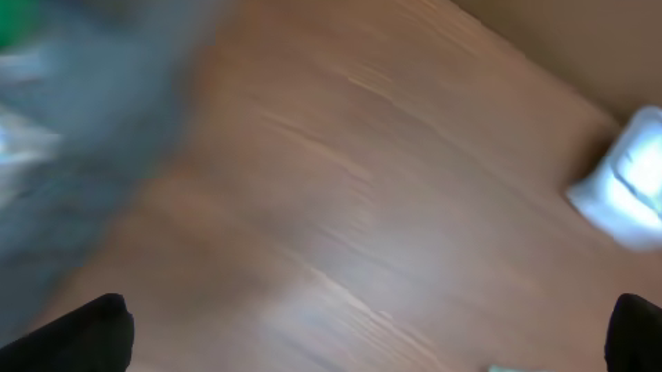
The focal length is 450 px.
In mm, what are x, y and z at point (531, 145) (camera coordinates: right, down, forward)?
(250, -50, 547)

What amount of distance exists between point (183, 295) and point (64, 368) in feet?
1.33

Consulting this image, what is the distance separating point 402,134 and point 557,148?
204 mm

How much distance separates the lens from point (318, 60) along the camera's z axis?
0.52 meters

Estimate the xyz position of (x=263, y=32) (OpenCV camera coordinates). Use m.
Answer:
(-0.079, -0.179, 0.519)

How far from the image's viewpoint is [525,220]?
530 mm

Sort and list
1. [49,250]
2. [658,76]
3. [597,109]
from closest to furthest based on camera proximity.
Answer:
[49,250] < [658,76] < [597,109]

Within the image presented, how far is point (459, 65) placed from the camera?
0.55 m

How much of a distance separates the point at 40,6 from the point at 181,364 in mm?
373

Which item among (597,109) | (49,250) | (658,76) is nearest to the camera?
(49,250)

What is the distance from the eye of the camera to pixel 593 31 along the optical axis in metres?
0.49

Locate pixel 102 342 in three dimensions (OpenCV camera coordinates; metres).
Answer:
(-0.044, 0.030, 0.090)

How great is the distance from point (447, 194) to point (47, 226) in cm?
41.2

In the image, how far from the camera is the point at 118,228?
46.3cm

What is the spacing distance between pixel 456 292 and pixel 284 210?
21.3cm

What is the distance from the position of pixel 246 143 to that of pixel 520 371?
0.40m

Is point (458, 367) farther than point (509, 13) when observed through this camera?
No

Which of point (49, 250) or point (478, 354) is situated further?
point (478, 354)

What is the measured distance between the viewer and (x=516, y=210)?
1.740ft

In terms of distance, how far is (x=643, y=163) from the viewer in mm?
481

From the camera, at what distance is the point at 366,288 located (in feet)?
1.61

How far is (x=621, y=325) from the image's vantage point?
0.08 metres

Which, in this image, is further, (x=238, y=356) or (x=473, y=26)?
(x=473, y=26)
